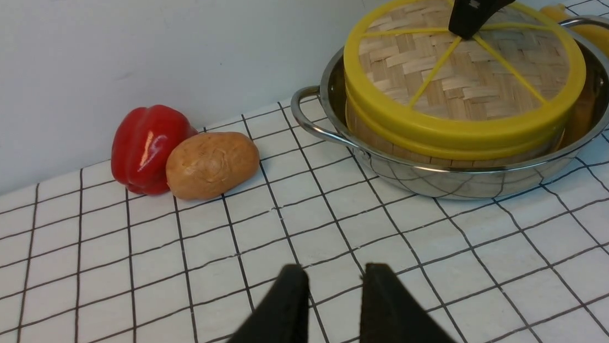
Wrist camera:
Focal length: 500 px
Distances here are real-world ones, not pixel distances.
The point at (x=223, y=228) lies at a distance from the point at (x=488, y=256) of about 237 millimeters.
As the crow flies, the point at (x=123, y=224) to the point at (x=240, y=240) is 124 millimeters.
From where the picture was taken, the point at (x=223, y=228) is about 470 millimeters away.
Comparing how far the point at (x=123, y=224) and the point at (x=488, y=256) are from the camera, the nearer is the point at (x=488, y=256).
